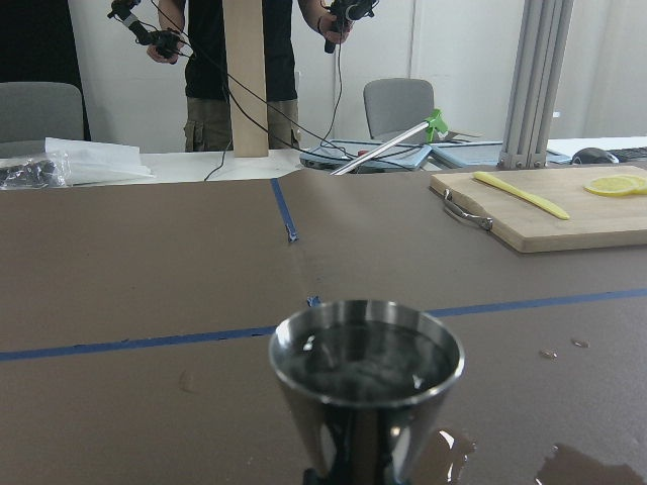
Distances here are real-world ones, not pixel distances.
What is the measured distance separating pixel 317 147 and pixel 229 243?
0.828m

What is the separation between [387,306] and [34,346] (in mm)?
257

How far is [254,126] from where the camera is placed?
49.34 inches

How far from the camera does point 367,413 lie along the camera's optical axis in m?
0.147

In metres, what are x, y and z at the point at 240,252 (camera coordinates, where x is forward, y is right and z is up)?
(0.462, -0.082, -0.007)

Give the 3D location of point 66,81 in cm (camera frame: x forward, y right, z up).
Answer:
(215.5, -118.5, 75.4)

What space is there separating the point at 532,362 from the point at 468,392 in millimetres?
57

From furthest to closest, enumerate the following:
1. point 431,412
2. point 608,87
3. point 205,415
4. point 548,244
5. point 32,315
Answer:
point 608,87 → point 548,244 → point 32,315 → point 205,415 → point 431,412

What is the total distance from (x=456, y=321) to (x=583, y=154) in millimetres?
1106

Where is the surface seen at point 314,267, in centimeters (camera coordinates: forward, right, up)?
(42.9, -0.8, -2.0)

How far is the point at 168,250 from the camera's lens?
46.4 cm

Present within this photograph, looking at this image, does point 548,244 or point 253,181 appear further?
point 253,181

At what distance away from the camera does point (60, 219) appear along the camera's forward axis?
21.25 inches

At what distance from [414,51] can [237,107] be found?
1677 mm

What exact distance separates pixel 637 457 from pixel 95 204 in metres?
0.593

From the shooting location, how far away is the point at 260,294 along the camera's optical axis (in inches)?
15.14

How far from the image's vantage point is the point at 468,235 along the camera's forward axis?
1.629 feet

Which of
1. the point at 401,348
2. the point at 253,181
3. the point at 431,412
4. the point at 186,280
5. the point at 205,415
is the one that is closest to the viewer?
the point at 431,412

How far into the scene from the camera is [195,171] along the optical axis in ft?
3.769

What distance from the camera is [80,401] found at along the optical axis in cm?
27.1

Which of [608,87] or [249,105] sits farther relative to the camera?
[608,87]

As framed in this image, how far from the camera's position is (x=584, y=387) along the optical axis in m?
0.281

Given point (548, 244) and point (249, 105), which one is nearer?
point (548, 244)
